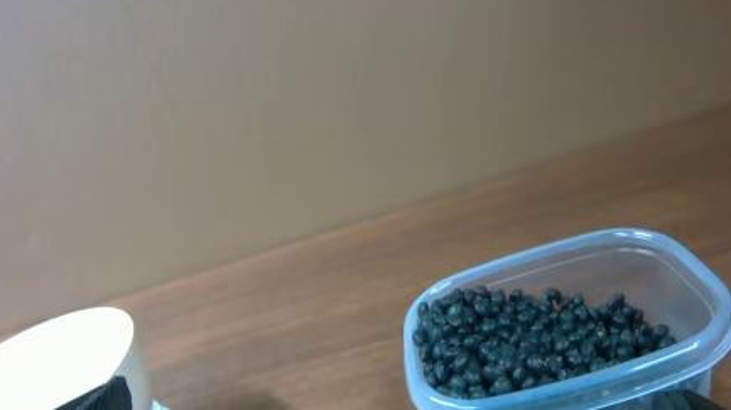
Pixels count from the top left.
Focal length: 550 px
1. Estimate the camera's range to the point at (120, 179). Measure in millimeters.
638 mm
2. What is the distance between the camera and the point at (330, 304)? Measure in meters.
0.510 m
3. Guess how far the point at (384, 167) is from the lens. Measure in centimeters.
62.4 cm
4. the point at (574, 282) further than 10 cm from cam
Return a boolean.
true
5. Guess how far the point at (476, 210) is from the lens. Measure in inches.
22.6 in
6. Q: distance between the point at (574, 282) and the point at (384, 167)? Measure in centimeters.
32.8 cm
